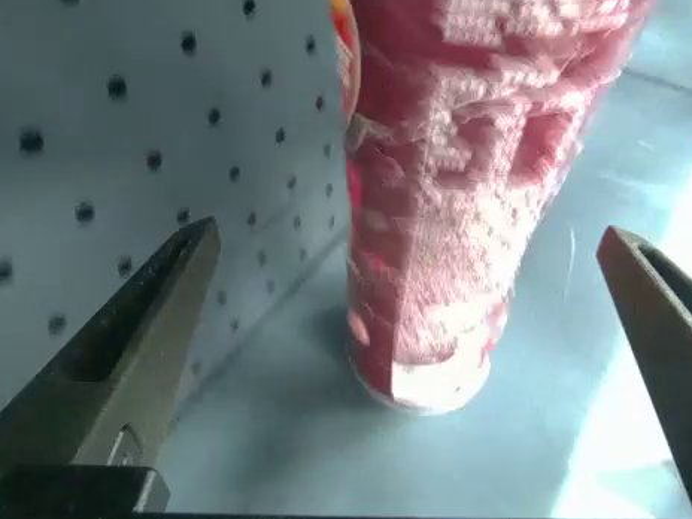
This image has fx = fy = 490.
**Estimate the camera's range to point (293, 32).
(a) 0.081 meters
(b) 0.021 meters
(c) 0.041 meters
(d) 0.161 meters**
d

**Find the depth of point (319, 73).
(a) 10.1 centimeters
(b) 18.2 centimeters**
b

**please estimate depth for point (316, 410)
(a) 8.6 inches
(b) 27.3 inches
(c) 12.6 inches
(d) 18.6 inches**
a

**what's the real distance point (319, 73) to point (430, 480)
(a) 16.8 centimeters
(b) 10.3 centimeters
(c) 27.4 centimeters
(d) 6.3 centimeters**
a

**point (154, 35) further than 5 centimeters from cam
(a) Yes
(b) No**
a

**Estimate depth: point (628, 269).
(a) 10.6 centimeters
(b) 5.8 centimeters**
a

